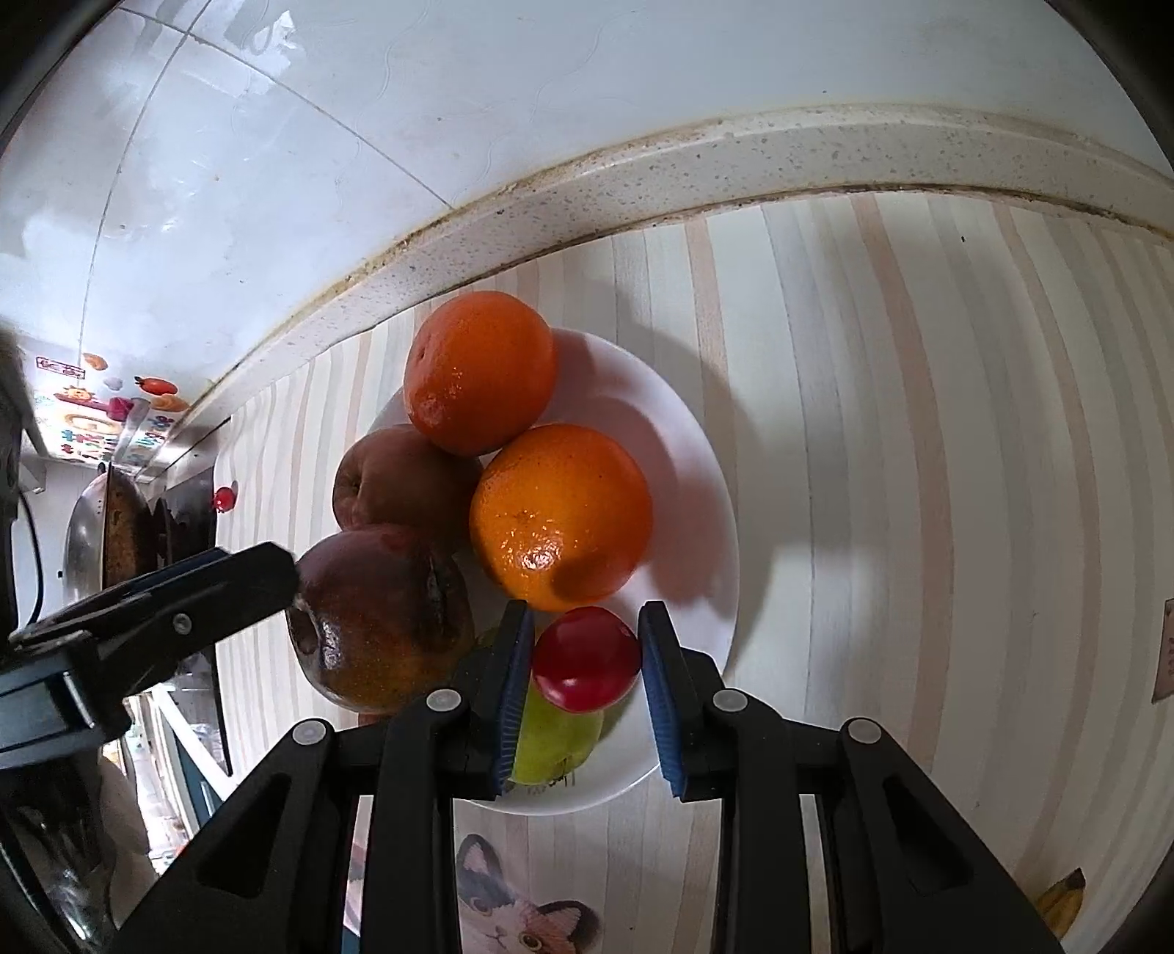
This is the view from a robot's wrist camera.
Operator: If one person said the dark red apple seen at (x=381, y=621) is left of the small red fruit seen at (x=585, y=664) and another said the small red fruit seen at (x=585, y=664) is left of the dark red apple, which claim would be right, the first claim or the second claim?
Robot: The first claim
Operator: Suppose the robot's fingers can barely span the orange seen at (x=560, y=518). Would they span the small red fruit seen at (x=585, y=664)?
Robot: Yes
Operator: Pushing the orange seen at (x=560, y=518) away from the dark red apple: right or left, camera view?
Robot: Right
